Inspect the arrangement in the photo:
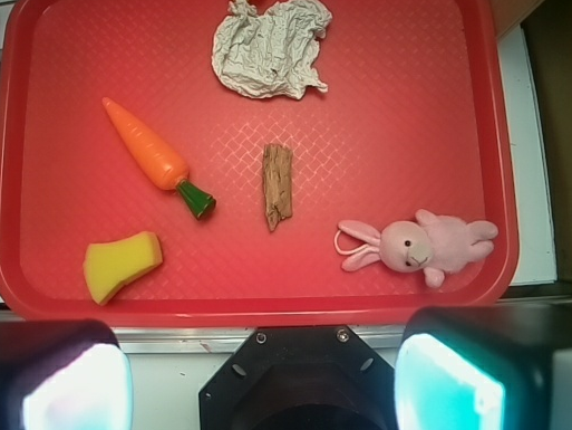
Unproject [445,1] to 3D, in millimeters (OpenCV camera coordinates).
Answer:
(142, -188, 321)

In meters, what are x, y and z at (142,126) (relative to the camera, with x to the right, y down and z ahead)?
(-0.116, -0.071, 0.287)

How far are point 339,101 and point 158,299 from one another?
218 millimetres

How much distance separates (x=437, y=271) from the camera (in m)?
0.270

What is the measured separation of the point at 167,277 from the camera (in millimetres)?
287

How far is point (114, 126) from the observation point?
0.971 feet

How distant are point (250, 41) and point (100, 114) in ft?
0.464

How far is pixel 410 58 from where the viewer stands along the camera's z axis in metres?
0.315

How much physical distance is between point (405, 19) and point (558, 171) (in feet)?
0.585

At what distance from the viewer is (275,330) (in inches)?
10.56

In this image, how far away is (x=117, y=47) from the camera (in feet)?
0.995

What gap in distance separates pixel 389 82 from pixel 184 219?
0.673 ft

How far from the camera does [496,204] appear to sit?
0.295 meters

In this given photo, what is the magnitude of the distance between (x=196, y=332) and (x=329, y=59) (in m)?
0.249

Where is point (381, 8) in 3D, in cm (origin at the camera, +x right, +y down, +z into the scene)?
(8.4, -17.9, 31.7)

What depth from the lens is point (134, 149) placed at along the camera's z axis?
283 mm

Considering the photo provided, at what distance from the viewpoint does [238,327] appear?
10.71 inches

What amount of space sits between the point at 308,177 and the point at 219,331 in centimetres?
14.0
